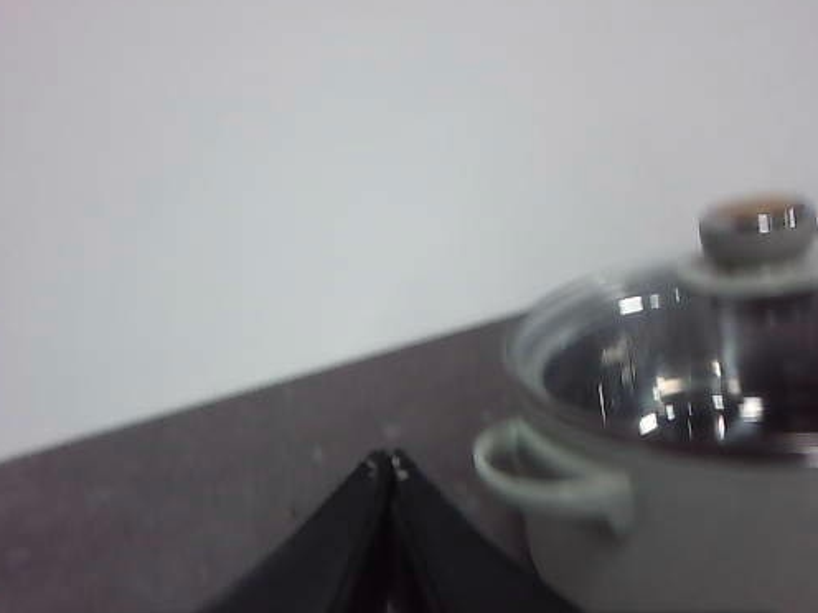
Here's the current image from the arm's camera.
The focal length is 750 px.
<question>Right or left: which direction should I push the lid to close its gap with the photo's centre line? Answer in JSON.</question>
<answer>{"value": "left"}</answer>
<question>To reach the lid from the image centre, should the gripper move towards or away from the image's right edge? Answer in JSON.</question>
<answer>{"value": "towards"}</answer>
